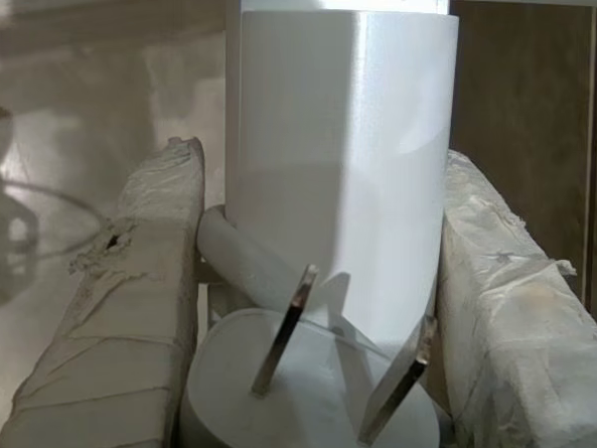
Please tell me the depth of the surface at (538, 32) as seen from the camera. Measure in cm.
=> approx. 44.4 cm
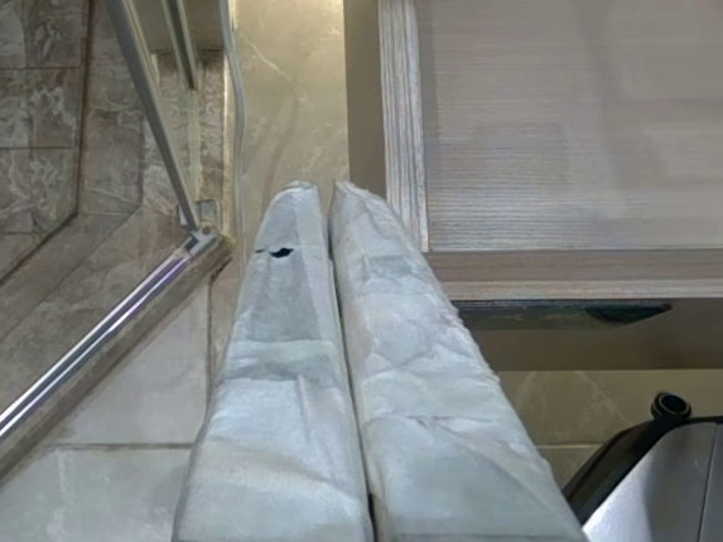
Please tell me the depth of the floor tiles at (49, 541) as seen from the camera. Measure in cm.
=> approx. 49.6 cm
